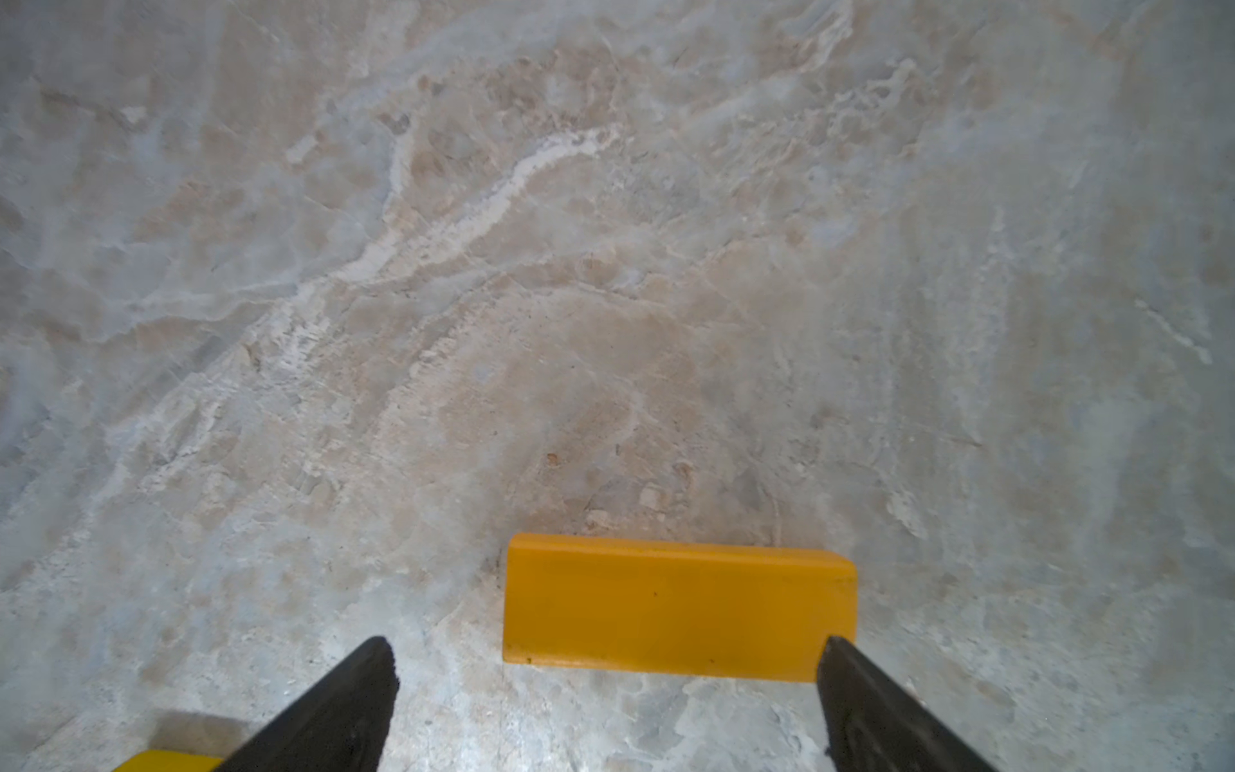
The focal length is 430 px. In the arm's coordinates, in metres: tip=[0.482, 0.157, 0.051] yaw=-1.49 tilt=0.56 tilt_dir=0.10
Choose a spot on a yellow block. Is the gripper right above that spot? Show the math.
Yellow block: at (678, 605)
Spot straight below the gripper: (602, 624)
Error right in the image ≈ 0.019 m
Error up in the image ≈ 0.004 m
Image right, in the arm's axes = (cos(yaw), sin(yaw)) = (cos(-1.49), sin(-1.49)) = (0.081, -0.997)
Image up, in the arm's axes = (-sin(yaw), cos(yaw)) = (0.997, 0.081)
Move = error right × image right + error up × image up = 0.019 × (0.081, -0.997) + 0.004 × (0.997, 0.081) = (0.006, -0.019) m
Target = tip + move = (0.482, 0.157) + (0.006, -0.019) = (0.488, 0.138) m
Length of the move = √(0.006² + (-0.019)²) = 0.01992 m
Lined up (within 0.02 m)? 0.01992 < 0.02, so yes
